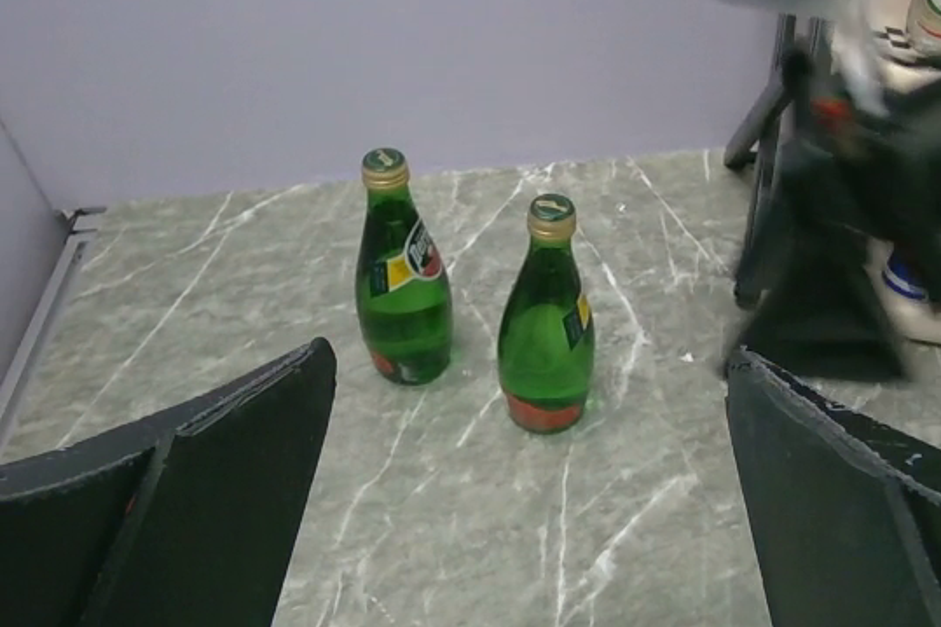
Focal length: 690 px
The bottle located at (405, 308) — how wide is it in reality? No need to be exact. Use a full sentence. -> The breadth of the bottle located at (405, 308) is about 6 centimeters.
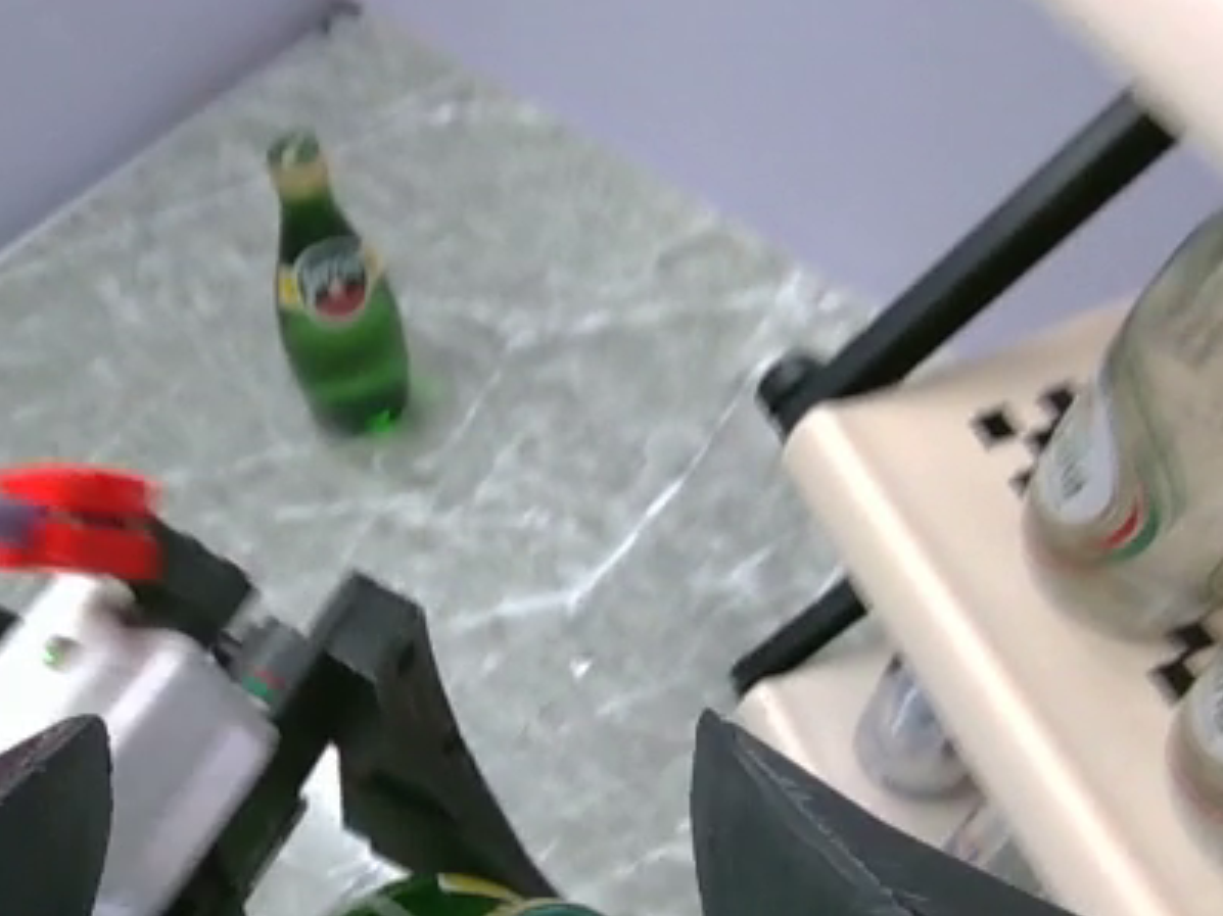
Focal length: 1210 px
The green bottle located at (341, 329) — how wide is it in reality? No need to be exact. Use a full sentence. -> The breadth of the green bottle located at (341, 329) is about 6 centimeters.
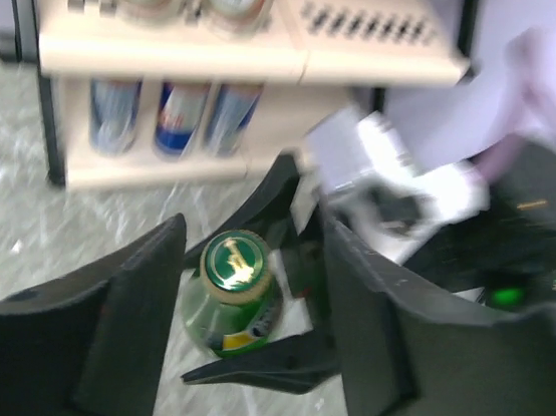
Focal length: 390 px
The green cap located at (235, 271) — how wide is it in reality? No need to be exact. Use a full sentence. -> The breadth of the green cap located at (235, 271) is about 3 centimeters.
